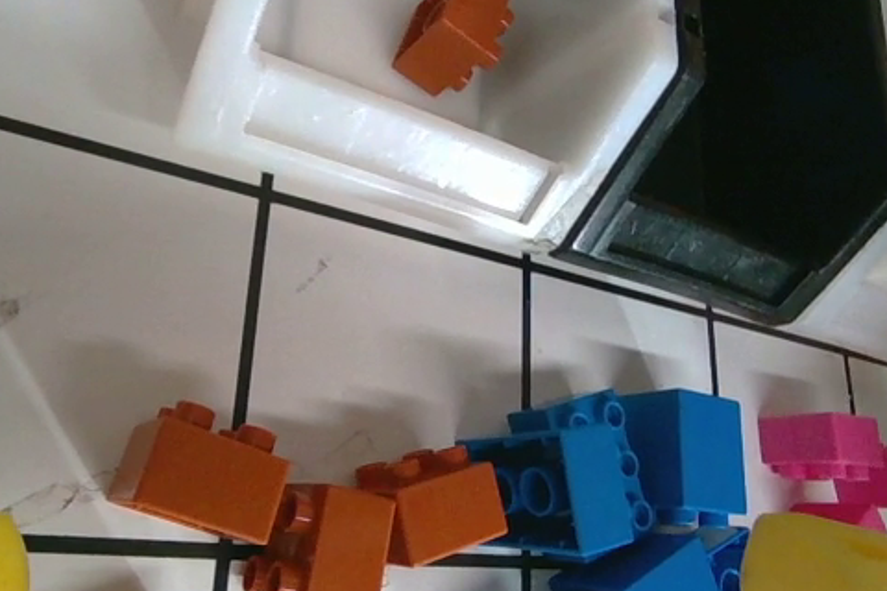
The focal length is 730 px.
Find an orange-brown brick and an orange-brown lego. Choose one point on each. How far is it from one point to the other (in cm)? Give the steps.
Orange-brown brick: at (315, 575), depth ≈ 16.5 cm
Orange-brown lego: at (196, 477), depth ≈ 15.7 cm
Gap across the image ≈ 3.5 cm
Depth gap = 16.5 − 15.7 = 0.8 cm
Total distance = √(gap across the image² + depth gap²) = √(3.5² + 0.8²) = 3.6 cm
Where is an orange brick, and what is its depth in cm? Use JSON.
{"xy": [459, 21], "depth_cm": 22.7}
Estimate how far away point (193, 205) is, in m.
0.205
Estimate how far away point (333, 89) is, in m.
0.184
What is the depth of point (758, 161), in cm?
29.1
